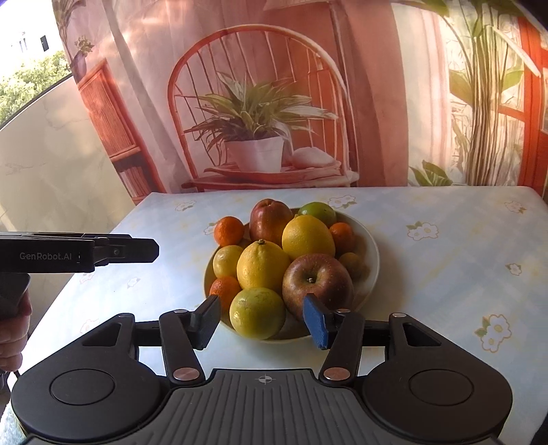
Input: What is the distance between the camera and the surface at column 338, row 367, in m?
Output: 0.061 metres.
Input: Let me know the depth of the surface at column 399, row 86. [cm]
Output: 35.8 centimetres.
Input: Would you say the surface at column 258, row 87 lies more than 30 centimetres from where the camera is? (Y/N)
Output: Y.
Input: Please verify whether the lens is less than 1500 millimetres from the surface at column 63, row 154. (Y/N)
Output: Y.
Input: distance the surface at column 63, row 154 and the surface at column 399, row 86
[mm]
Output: 1114 millimetres.
